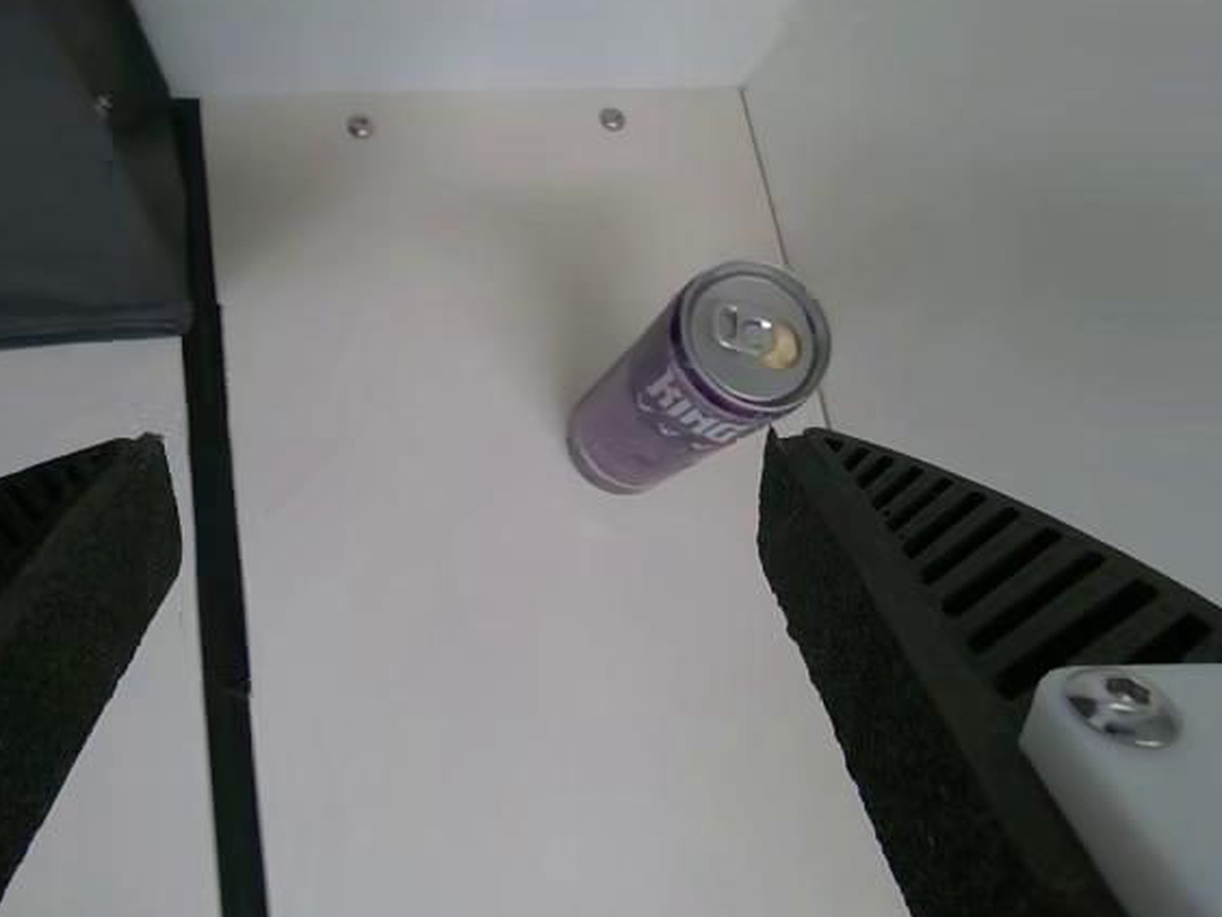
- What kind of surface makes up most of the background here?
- A plain white panel
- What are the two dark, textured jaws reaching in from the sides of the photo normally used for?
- They are used for gripping and picking up objects.
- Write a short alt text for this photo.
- A purple drink can stands on a white surface between the dark jaws of a gripper.
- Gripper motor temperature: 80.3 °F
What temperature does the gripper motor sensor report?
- 80.3 °F
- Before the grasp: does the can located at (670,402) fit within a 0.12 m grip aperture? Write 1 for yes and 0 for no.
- 1
